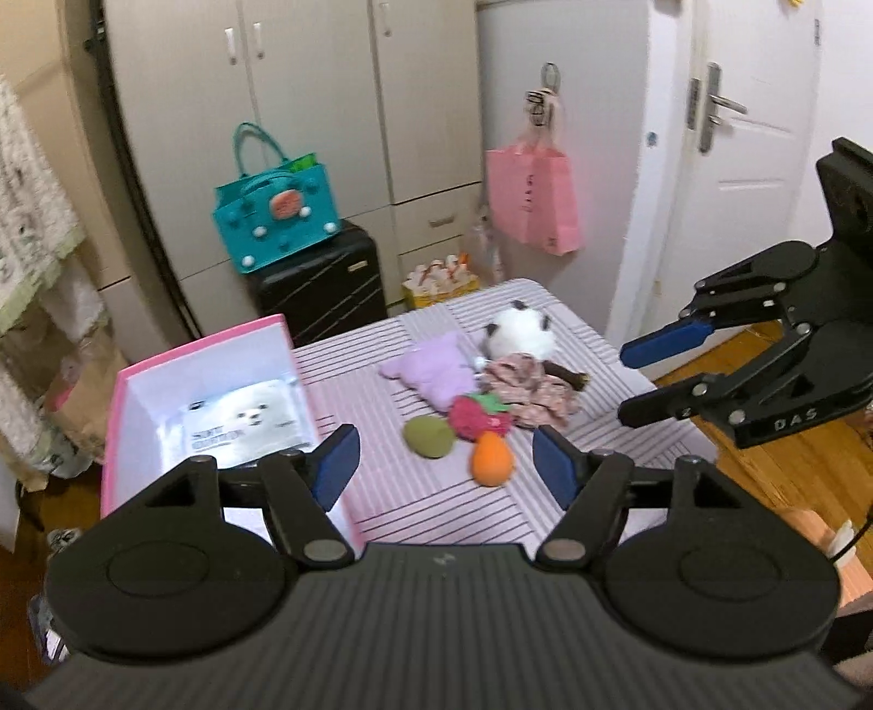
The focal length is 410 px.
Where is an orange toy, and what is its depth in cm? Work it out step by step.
Position in the image: (492, 462)
Edges: (484, 485), (500, 437)
Size in pixels = √((500 − 484)² + (485 − 437)²) = 51 px
Real size ≈ 4.7 cm
Depth = focal length × real size / size in pixels = 410 × 4.7 / 51 = 37.8 cm
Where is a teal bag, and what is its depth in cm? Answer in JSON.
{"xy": [268, 215], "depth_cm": 89.0}
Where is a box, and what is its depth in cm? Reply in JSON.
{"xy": [153, 392], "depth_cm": 37.6}
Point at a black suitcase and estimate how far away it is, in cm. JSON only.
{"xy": [326, 289], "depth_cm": 103.4}
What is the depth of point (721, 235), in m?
0.959
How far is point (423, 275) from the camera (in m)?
1.454
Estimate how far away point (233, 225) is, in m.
0.850
